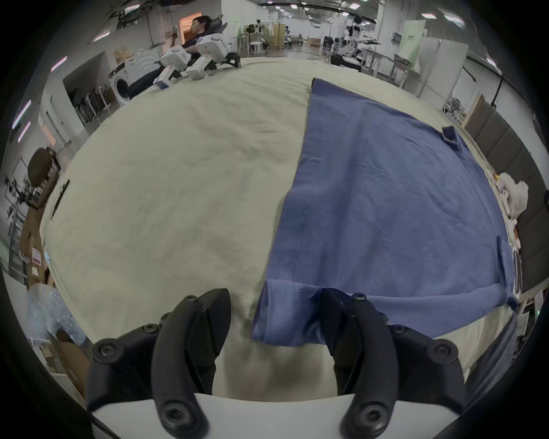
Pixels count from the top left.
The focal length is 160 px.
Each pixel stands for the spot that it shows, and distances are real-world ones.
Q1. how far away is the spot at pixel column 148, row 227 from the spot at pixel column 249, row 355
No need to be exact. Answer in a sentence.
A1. The Euclidean distance from the spot at pixel column 249, row 355 to the spot at pixel column 148, row 227 measures 14 cm.

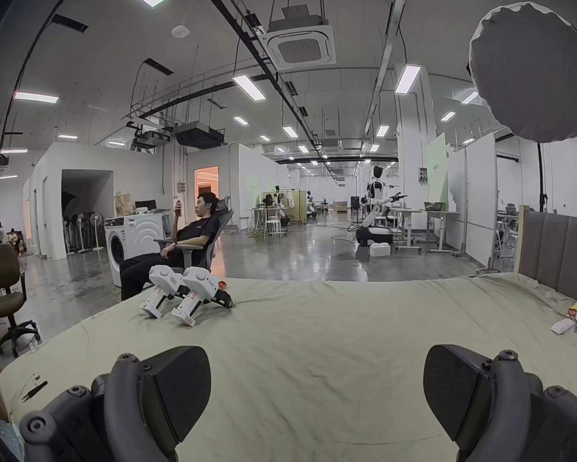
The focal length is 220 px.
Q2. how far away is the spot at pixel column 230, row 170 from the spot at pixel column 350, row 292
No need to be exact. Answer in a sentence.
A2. The Euclidean distance from the spot at pixel column 350, row 292 to the spot at pixel column 230, row 170 measures 691 cm.

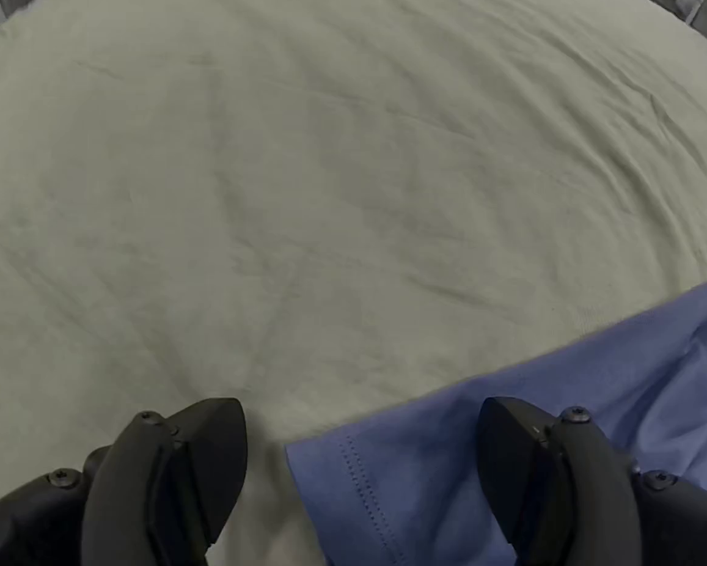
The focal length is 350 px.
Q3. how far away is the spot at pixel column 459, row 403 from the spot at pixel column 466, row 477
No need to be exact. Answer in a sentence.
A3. The Euclidean distance from the spot at pixel column 466, row 477 to the spot at pixel column 459, row 403 measures 3 cm.

